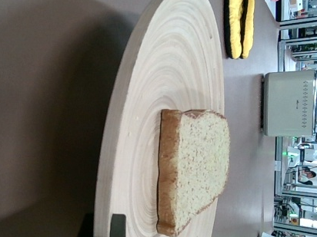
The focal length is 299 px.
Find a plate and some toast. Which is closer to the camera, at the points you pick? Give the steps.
Plate: at (173, 58), depth ≈ 25.3 cm
Toast: at (197, 166), depth ≈ 29.0 cm
Comparison: 25.3 < 29.0
Closer: plate
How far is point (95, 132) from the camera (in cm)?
22.9
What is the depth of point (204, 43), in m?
0.291
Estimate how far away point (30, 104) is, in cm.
17.3
